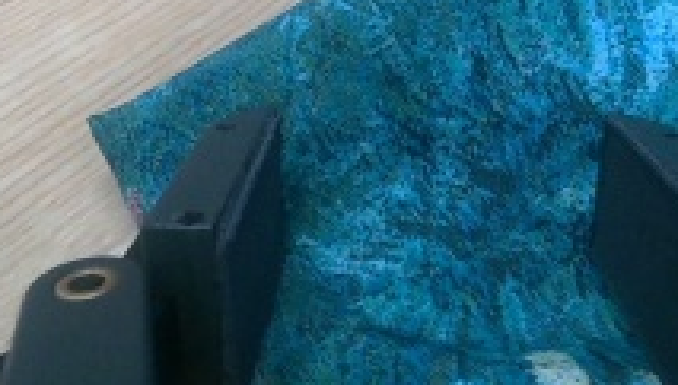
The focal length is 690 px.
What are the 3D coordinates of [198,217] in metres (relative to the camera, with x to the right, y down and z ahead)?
(-0.014, 0.003, 0.073)

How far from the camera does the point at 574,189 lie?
9.7cm

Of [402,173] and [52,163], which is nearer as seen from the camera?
[402,173]

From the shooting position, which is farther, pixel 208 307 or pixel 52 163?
pixel 52 163

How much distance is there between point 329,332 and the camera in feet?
0.292

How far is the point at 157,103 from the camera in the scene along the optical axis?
0.328 feet

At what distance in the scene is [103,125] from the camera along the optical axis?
0.108 meters

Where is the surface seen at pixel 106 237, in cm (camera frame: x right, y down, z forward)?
(-3.6, 0.7, 11.2)

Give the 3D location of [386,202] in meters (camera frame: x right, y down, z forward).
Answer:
(0.007, 0.001, 0.097)

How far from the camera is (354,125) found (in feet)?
0.324

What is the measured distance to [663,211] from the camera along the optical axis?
0.078 meters

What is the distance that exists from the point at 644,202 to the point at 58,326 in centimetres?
6.5

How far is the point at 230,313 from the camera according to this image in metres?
0.074

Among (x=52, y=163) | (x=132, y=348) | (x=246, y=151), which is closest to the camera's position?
(x=132, y=348)

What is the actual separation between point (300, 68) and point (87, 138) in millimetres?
46

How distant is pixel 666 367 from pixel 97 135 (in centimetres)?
8.9

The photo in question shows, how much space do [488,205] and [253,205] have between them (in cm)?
3.5

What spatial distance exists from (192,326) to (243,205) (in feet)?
0.045

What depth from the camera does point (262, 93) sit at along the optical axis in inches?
3.91

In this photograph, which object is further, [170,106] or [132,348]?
[170,106]

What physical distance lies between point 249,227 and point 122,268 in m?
0.015

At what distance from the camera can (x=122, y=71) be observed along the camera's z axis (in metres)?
0.129

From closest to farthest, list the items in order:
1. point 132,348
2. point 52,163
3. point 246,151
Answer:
point 132,348
point 246,151
point 52,163
